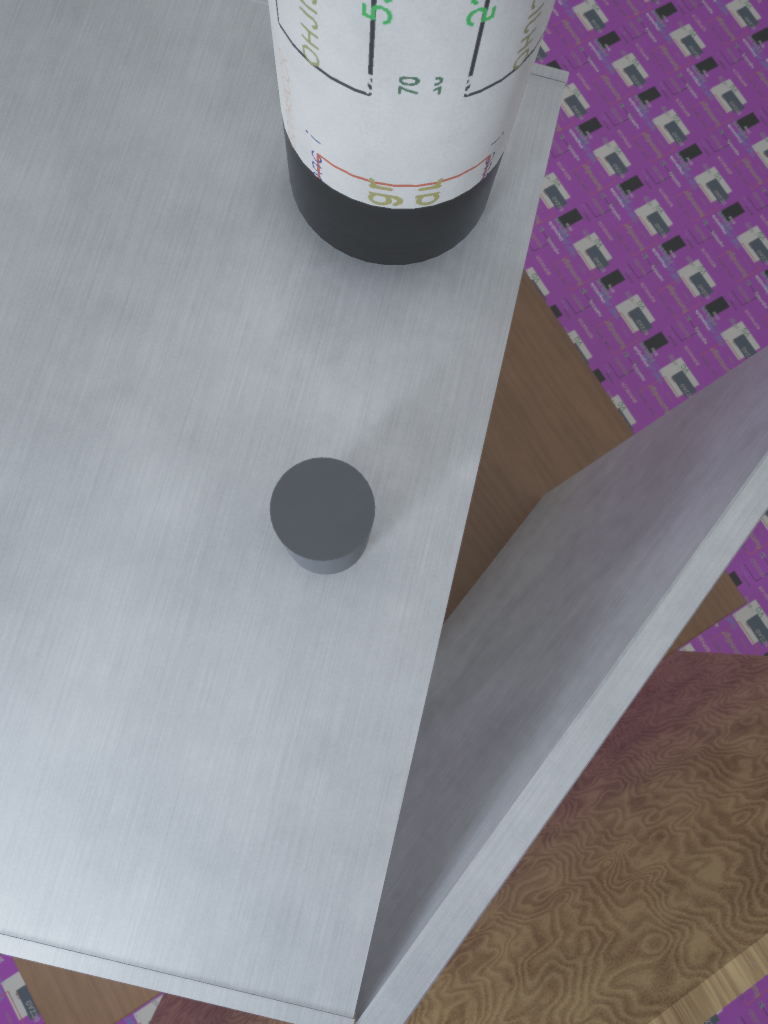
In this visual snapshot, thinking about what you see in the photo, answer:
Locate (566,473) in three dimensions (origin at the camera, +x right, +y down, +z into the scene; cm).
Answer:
(23.5, -5.0, 88.5)

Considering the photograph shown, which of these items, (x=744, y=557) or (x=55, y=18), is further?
(x=744, y=557)

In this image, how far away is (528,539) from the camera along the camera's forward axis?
2.354 ft

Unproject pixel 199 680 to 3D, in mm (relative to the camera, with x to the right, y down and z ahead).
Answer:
(-69, 63, 259)

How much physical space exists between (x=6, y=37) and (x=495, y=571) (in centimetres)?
61.2

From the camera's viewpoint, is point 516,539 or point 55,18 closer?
point 55,18

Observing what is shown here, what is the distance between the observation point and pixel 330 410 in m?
0.280

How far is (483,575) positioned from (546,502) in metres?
0.116

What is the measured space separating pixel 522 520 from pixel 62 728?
68.8 cm

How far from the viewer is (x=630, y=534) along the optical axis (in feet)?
1.259

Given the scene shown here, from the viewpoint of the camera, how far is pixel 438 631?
26.7 centimetres

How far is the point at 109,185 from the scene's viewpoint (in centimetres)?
29.0

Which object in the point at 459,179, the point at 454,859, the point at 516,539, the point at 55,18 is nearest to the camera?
the point at 459,179

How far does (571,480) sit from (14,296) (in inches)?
23.28

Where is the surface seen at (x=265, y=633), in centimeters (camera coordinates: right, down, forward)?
(-4.5, 4.6, 26.3)

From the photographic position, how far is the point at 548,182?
169.7 centimetres

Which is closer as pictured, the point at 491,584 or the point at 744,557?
the point at 491,584

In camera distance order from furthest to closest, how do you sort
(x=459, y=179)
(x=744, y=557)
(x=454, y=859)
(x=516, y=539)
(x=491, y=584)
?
(x=744, y=557) → (x=516, y=539) → (x=491, y=584) → (x=454, y=859) → (x=459, y=179)

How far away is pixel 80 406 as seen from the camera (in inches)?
10.78

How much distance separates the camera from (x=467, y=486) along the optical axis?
0.278m

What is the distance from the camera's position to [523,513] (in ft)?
2.864

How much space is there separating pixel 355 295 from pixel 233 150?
0.084 meters

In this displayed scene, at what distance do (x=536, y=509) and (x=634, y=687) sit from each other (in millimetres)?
583
